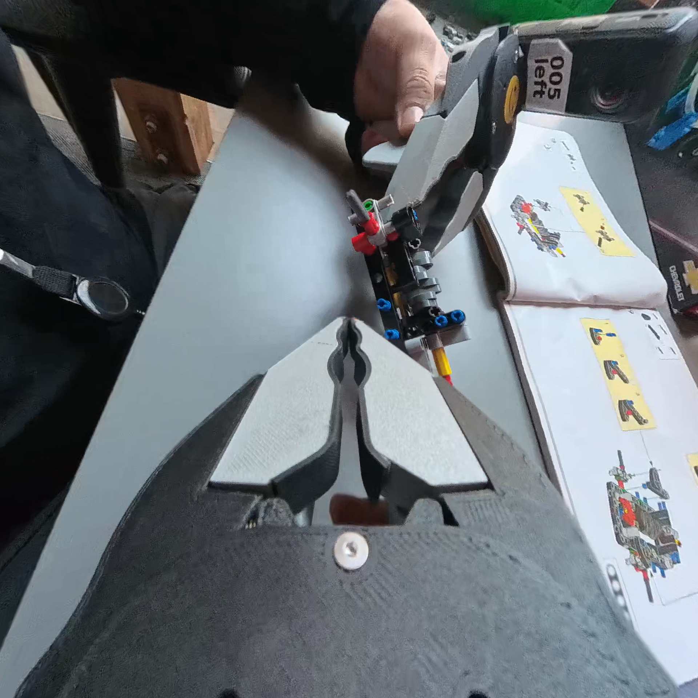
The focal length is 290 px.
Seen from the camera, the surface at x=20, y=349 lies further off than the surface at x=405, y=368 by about 0.055 m.
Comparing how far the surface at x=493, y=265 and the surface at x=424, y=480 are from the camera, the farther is the surface at x=493, y=265.
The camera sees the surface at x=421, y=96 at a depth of 0.183 m.
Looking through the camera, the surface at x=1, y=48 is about 0.160 m away.
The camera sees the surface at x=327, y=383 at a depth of 0.094 m.
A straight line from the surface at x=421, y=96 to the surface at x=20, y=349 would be 0.271 m long.
